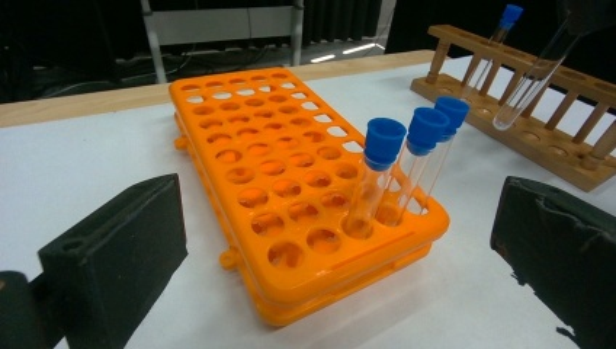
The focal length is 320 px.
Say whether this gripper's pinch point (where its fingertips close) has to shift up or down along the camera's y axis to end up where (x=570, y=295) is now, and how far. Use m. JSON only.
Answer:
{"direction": "down", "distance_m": 0.018}

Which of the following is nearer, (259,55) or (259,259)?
(259,259)

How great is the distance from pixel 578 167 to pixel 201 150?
35.2cm

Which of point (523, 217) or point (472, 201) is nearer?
point (523, 217)

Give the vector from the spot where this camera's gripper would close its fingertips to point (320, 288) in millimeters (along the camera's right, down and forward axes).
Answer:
(-4, 49, 42)

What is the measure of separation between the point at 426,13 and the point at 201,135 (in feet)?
4.38

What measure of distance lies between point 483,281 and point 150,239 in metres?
0.22

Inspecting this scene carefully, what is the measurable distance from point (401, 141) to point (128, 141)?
0.27 meters

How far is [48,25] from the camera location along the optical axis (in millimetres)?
1391

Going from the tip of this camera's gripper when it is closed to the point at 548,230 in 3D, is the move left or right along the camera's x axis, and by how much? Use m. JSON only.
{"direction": "right", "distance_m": 0.043}

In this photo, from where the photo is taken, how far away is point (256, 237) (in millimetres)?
168

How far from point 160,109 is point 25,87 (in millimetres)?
1610

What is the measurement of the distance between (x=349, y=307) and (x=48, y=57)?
1.95 metres

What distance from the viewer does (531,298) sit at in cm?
20.9

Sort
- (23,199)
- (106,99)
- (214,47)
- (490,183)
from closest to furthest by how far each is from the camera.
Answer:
1. (23,199)
2. (490,183)
3. (106,99)
4. (214,47)

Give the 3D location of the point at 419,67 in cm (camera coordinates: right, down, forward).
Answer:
(18.3, -17.7, 51.9)

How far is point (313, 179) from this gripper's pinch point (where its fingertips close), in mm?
99

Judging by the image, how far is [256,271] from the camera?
0.15 metres

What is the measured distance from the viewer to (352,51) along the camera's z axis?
7.731 ft

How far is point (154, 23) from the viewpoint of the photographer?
1444 mm

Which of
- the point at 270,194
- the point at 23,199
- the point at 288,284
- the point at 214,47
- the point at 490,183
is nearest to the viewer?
the point at 288,284

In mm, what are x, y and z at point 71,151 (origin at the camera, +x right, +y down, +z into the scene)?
(-213, -21, 282)

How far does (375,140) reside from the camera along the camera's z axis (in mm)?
131

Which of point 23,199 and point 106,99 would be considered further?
point 106,99

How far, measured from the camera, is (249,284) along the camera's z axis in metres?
0.18

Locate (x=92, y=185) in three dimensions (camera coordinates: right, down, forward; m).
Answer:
(-0.175, 0.008, 0.254)

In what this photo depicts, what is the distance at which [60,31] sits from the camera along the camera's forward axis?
4.553 ft
